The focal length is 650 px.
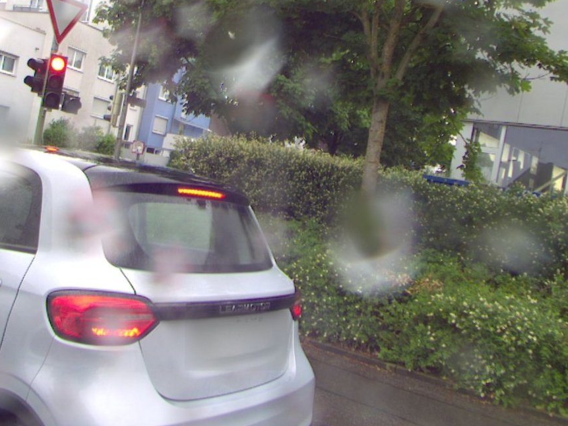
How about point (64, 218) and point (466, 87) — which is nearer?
point (64, 218)

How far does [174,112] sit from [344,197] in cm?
4777

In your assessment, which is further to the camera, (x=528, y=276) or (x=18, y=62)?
(x=18, y=62)

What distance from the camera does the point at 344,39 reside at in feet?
27.3

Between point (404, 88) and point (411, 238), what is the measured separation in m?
1.85

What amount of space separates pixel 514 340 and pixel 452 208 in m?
2.69

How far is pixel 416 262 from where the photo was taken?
7.84 meters

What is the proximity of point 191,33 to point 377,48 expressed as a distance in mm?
10093

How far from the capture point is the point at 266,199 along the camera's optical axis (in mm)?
10079

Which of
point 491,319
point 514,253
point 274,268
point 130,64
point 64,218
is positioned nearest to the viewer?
point 64,218

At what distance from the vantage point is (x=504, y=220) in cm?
791

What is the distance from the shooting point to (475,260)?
8.18 m

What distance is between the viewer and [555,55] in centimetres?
746

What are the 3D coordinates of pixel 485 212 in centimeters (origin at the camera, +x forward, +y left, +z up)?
(798, -229, 2)

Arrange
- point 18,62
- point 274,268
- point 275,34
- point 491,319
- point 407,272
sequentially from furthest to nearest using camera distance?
point 18,62 > point 275,34 > point 407,272 > point 491,319 > point 274,268

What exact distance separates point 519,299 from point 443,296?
0.70 meters

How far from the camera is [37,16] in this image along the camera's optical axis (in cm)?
4248

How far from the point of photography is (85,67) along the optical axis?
44.5 metres

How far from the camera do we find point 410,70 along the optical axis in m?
8.42

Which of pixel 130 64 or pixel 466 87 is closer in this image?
pixel 466 87

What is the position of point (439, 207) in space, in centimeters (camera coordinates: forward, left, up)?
(855, -191, 8)

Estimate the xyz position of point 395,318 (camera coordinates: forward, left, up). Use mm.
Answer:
(6780, -1073, -997)

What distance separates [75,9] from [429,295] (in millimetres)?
6795
